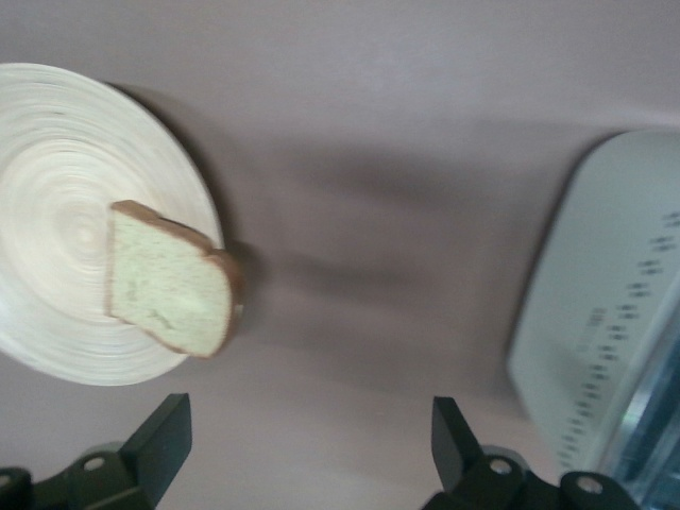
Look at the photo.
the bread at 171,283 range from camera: 360 mm
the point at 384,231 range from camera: 373 mm
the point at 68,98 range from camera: 333 mm
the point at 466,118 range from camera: 335 mm
